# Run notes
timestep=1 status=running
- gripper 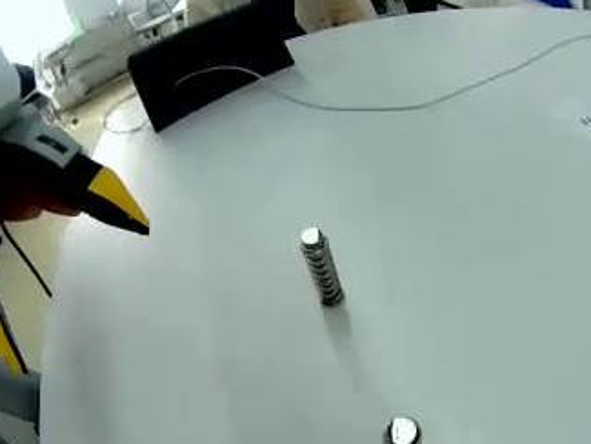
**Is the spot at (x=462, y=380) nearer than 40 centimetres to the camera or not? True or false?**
true

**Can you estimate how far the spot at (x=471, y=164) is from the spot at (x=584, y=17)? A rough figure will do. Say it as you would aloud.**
seventy-five centimetres

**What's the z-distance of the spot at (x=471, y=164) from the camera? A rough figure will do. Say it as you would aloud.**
thirty centimetres

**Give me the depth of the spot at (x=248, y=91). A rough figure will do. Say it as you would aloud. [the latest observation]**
fifty-three centimetres

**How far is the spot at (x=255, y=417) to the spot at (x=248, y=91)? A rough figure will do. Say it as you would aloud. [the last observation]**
forty-four centimetres

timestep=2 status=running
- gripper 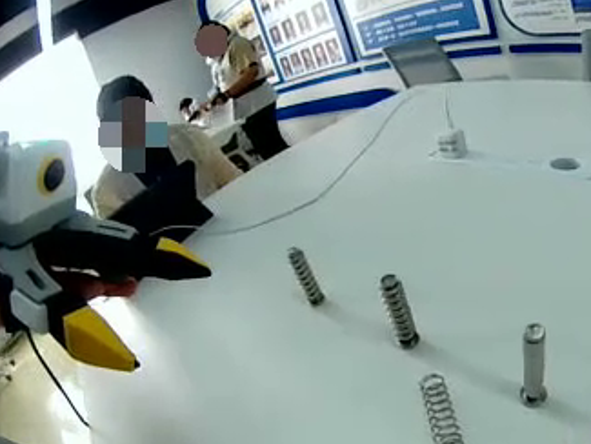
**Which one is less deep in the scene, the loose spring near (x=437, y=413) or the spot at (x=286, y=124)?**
the loose spring near (x=437, y=413)

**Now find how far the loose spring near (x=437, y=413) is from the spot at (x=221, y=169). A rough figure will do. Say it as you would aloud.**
one hundred five centimetres

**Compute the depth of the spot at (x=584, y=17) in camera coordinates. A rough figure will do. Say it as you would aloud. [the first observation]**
sixty-three centimetres

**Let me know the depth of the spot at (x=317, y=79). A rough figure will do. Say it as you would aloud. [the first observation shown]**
fifty centimetres

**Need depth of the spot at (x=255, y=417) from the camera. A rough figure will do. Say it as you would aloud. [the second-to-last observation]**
twenty centimetres

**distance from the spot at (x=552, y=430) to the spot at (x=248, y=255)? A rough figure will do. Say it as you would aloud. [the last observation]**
forty-one centimetres

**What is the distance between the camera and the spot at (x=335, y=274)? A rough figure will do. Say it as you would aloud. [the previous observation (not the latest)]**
twenty-three centimetres

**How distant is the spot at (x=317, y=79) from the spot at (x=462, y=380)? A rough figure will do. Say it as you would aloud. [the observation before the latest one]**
forty-three centimetres

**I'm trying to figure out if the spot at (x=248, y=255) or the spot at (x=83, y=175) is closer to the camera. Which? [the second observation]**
the spot at (x=248, y=255)

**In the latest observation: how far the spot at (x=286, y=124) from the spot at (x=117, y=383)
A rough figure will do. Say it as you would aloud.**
four hundred centimetres

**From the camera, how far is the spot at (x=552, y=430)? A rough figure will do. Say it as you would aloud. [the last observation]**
fifteen centimetres

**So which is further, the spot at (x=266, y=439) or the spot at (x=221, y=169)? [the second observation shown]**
the spot at (x=221, y=169)

